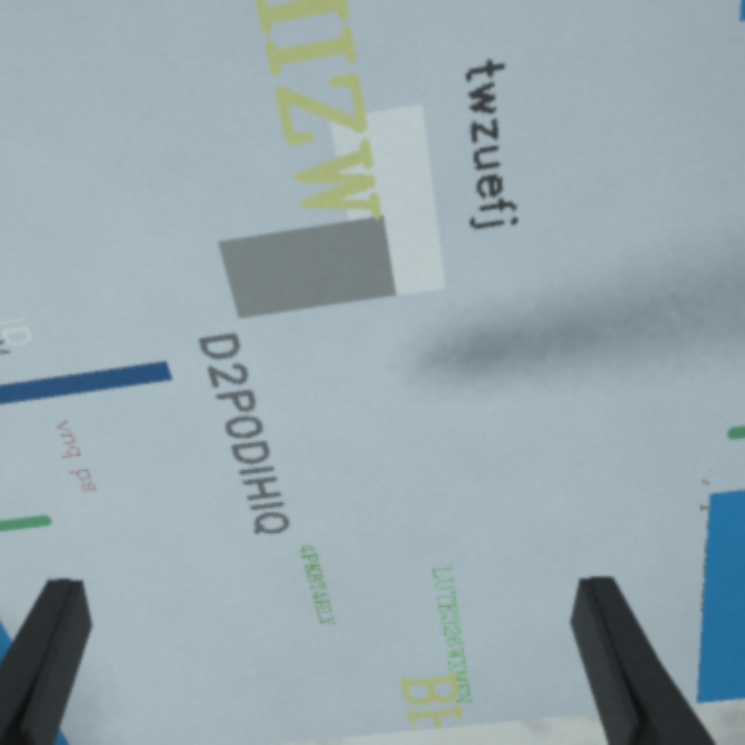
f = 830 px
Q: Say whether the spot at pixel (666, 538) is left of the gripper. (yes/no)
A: no
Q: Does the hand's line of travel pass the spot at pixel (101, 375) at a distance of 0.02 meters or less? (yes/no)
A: no
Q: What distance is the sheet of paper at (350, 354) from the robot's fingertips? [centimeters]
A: 5.3 centimeters away.
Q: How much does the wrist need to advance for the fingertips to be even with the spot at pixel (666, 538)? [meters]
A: Still 0.049 meters.
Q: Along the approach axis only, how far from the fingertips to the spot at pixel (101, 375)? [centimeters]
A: The spot at pixel (101, 375): 5.3 centimeters.
